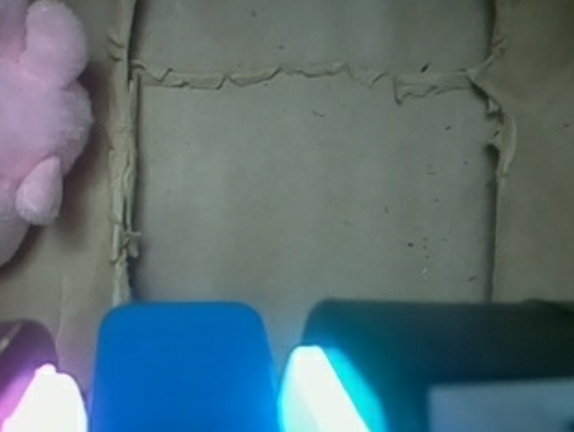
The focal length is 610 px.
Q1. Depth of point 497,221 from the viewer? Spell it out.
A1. one hundred ninety-one millimetres

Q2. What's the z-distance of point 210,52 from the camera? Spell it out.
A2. one hundred seventy-nine millimetres

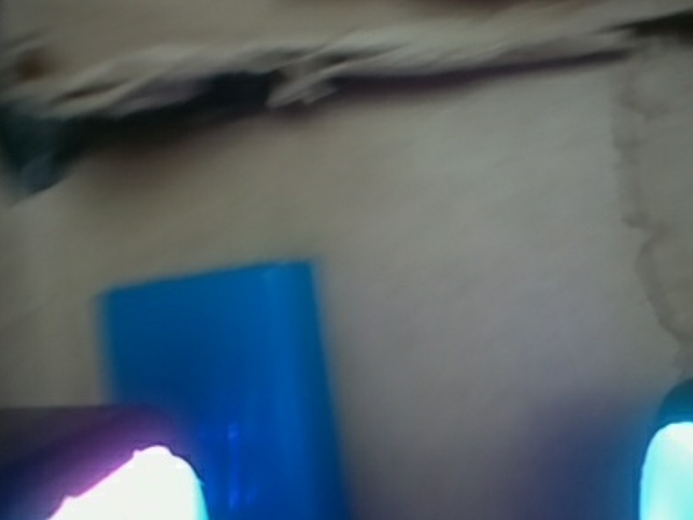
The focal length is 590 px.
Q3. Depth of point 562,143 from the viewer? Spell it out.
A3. eighty-five millimetres

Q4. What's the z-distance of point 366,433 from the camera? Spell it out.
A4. ninety-two millimetres

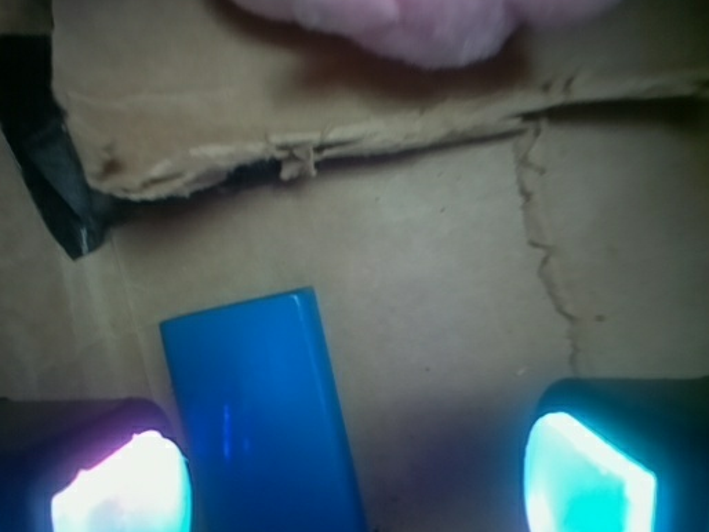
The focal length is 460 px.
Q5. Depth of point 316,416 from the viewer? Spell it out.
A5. eighty-eight millimetres

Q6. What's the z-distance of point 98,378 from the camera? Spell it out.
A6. ninety-eight millimetres

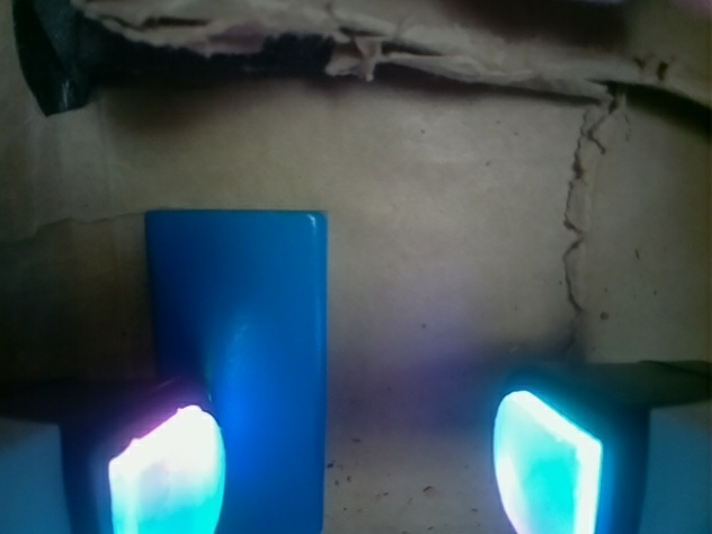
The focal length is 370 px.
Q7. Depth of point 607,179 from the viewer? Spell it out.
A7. ninety-four millimetres

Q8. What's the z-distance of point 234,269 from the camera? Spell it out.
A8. eighty-four millimetres

